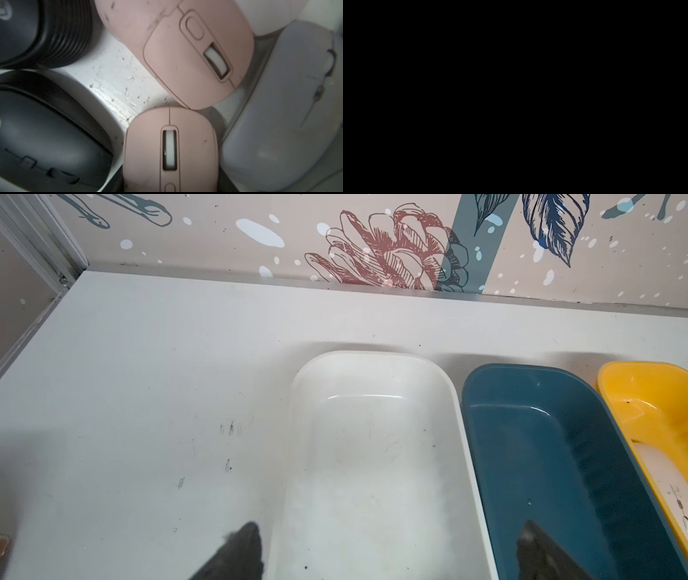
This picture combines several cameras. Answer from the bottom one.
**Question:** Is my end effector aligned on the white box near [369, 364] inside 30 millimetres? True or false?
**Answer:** false

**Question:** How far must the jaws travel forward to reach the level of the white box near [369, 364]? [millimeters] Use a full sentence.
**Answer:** Depth-wise, along the approach, the white box near [369, 364] lies in front of the fingers by 228 millimetres.

